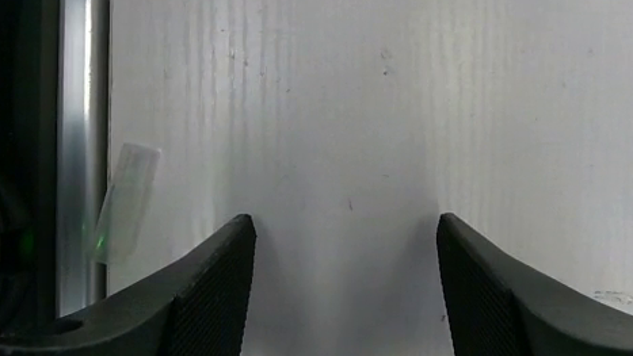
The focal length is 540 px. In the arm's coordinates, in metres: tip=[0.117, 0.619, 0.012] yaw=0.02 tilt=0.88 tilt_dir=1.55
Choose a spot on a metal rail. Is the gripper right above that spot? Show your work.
Metal rail: pixel (79, 88)
Going straight down, the gripper lands at: (345, 213)
Gap right in the image ≈ -0.073 m
Gap up in the image ≈ 0.034 m
Image right, in the arm's axes = (cos(yaw), sin(yaw)) = (cos(0.02), sin(0.02)) = (1.000, 0.020)
Image up, in the arm's axes = (-sin(yaw), cos(yaw)) = (-0.020, 1.000)
Move = gap right × image right + gap up × image up = -0.073 × (1.000, 0.020) + 0.034 × (-0.020, 1.000) = (-0.074, 0.033) m
Goal = tip + move = (0.117, 0.619) + (-0.074, 0.033) = (0.043, 0.652) m
Distance to move = √((-0.074)² + 0.033²) = 0.081 m
Lined up (within 0.02 m)? 0.081 ≥ 0.02, so no
